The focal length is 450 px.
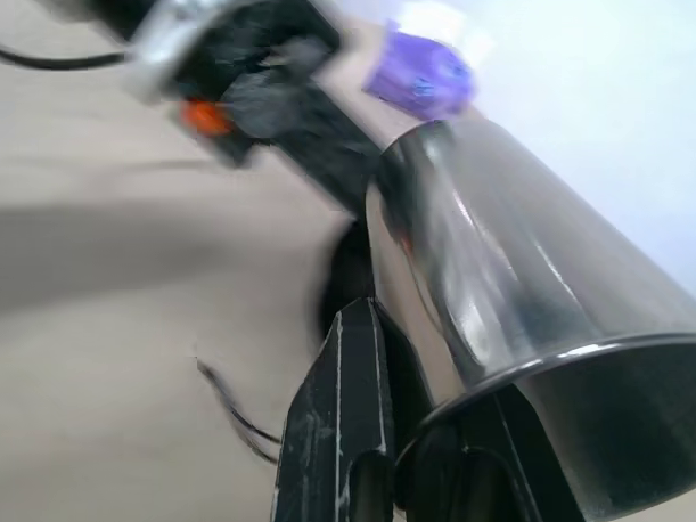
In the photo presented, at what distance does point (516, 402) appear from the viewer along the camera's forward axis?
6.4cm

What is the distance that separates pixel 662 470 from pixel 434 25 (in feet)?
1.707

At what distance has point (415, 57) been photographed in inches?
19.49

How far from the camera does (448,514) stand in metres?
0.061

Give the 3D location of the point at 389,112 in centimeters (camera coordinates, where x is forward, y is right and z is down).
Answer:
(49.4, 4.4, -16.2)

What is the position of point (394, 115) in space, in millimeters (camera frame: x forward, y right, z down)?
(497, 51, -159)

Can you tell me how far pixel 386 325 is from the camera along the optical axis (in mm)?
77

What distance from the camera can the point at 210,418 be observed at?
0.205m

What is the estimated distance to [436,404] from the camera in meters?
0.063

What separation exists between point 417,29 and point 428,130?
0.452 m

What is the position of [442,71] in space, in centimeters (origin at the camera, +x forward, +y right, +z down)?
(50.0, 10.3, -20.8)

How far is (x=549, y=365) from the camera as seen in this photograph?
0.061 meters

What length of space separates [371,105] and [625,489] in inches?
17.89

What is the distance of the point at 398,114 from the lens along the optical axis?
1.640 feet

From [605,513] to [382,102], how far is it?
0.474 m

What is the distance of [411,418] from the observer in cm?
6.5

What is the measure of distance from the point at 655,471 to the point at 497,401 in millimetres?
45

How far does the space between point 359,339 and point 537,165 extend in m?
0.060
